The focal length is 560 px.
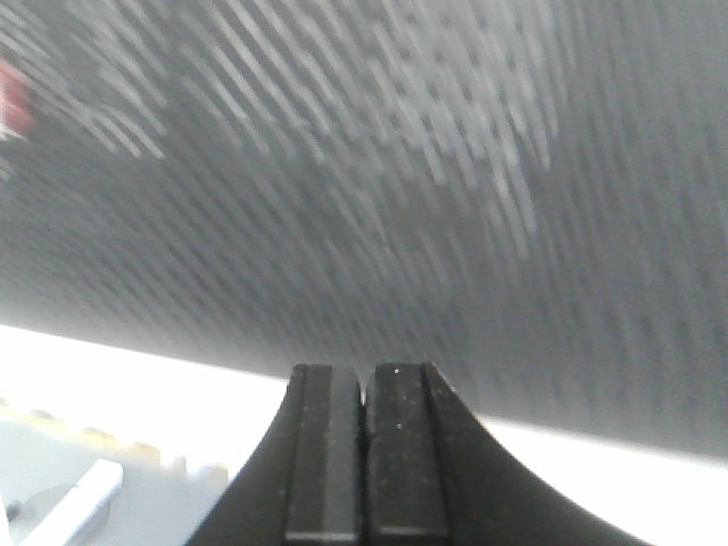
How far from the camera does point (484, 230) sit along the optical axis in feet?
0.914

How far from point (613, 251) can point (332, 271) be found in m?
0.141

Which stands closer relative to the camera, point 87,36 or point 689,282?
point 689,282

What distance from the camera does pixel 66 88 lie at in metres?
0.306

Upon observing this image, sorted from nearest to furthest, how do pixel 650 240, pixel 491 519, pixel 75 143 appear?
1. pixel 491 519
2. pixel 650 240
3. pixel 75 143

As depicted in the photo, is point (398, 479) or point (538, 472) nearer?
point (398, 479)

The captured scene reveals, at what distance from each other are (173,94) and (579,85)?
0.197 meters

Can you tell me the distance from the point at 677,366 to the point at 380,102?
0.639 ft

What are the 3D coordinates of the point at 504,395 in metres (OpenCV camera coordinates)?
(0.077, 0.077, 0.311)

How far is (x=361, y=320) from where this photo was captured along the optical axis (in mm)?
315

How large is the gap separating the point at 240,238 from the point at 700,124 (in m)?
0.227

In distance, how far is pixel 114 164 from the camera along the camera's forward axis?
1.038ft

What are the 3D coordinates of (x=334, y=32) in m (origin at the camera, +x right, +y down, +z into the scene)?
(-0.013, -0.102, 0.260)

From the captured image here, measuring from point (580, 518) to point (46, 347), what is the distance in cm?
39.6

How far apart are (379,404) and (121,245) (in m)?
0.283

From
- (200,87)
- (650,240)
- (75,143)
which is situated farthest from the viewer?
(75,143)

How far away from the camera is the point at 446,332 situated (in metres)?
0.305

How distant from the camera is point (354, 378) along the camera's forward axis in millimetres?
103

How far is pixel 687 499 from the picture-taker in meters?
0.300

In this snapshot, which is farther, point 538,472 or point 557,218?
point 538,472

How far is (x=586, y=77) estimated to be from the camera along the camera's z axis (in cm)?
24.2

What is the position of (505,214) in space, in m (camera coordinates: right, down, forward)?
(0.068, -0.020, 0.273)

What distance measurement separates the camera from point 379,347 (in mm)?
319
